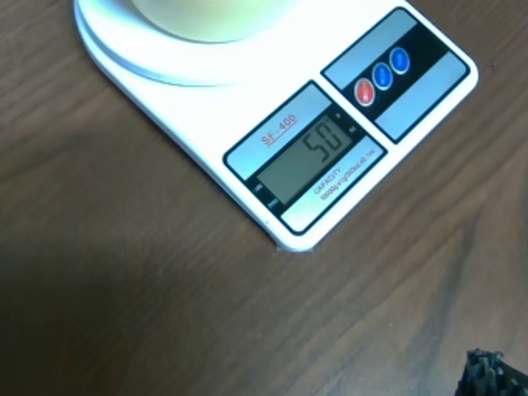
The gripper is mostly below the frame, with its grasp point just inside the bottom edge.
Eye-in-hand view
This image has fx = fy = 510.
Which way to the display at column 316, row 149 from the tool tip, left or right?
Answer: right
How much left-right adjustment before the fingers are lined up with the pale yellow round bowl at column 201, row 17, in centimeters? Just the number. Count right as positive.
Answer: -1.0
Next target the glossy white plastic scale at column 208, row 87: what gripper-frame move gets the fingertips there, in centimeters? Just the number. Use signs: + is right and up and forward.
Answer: [-0.8, 1.5, 19.1]
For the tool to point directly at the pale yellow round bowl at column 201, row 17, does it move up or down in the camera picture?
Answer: up
